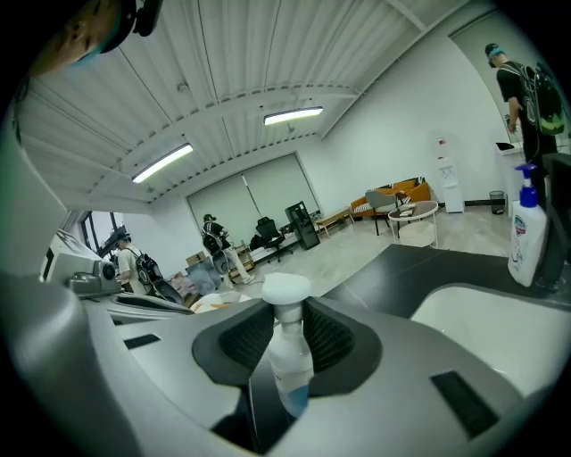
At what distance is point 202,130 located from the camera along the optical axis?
6.099 ft

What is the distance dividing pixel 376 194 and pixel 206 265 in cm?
386.2

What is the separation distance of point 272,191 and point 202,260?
2652mm

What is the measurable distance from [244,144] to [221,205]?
1761 mm

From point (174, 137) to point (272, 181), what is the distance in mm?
2657

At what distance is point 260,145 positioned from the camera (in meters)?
3.316

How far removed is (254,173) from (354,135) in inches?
114.05

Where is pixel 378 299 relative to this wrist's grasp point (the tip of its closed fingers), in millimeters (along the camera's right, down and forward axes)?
(184, 83, 114)

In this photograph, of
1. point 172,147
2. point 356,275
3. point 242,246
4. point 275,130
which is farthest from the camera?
point 242,246

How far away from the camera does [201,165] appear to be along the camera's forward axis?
9.500ft

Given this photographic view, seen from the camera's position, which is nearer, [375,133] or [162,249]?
[375,133]

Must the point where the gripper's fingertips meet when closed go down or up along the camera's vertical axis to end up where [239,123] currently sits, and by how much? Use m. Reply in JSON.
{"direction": "up", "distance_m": 2.121}

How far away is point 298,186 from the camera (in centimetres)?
395.2

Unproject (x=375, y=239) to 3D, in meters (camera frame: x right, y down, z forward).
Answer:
(1.459, 0.160, 2.050)

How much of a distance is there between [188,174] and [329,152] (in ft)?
13.817

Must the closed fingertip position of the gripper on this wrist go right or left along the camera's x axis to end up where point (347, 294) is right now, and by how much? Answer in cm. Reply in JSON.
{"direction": "right", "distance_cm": 14.0}

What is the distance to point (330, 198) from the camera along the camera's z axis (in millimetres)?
4028

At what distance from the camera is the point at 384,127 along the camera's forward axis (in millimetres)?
2074

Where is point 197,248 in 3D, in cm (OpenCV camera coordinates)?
(-253.6, 51.7, 336.9)

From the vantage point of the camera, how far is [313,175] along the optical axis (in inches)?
152.87

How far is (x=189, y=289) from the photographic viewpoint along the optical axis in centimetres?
297.3

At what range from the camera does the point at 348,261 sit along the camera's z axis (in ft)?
6.150

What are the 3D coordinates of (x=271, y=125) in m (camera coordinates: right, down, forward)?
(-0.376, -2.377, 2.618)

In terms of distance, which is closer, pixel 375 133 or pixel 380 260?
pixel 380 260

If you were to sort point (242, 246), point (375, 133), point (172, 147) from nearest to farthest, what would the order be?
point (172, 147)
point (375, 133)
point (242, 246)

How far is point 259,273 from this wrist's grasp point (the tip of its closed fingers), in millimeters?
3094

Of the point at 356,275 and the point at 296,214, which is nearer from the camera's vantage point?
the point at 356,275
